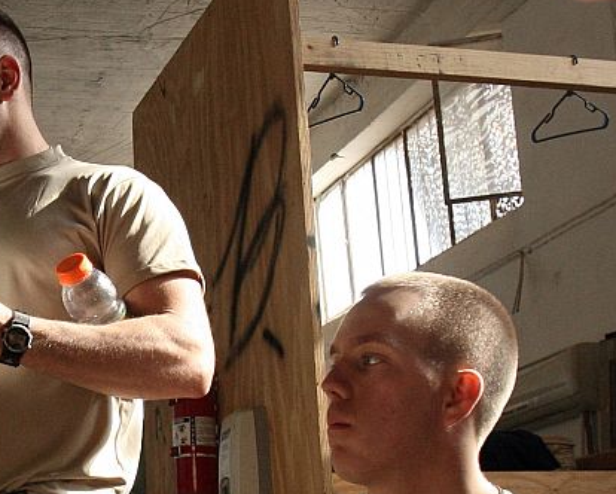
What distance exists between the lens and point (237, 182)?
3800mm

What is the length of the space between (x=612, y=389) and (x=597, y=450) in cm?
30

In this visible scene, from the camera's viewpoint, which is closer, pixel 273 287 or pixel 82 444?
pixel 82 444

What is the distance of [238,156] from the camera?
3797 mm

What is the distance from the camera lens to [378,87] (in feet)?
26.0

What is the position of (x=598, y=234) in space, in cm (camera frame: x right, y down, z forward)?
(131, -5, 582)

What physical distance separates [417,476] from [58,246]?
2.55ft

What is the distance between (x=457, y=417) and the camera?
75.8 inches

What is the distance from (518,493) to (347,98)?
5.26 metres

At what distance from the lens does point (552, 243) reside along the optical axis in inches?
245

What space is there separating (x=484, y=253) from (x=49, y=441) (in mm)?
4963

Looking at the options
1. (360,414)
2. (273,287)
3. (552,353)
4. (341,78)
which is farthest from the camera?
(341,78)

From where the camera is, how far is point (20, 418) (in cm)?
212

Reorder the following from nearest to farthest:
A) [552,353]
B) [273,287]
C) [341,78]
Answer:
1. [273,287]
2. [552,353]
3. [341,78]

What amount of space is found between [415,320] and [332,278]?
6995 mm

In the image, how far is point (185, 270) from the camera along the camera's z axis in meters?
2.19

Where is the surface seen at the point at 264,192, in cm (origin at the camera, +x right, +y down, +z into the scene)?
(-12, -15, 360)

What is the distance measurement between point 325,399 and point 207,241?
1.12 metres

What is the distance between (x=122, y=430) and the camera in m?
2.19

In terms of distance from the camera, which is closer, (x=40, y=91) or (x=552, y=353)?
(x=552, y=353)

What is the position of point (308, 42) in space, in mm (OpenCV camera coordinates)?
(1, -557, 3581)

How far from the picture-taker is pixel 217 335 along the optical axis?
3.91m
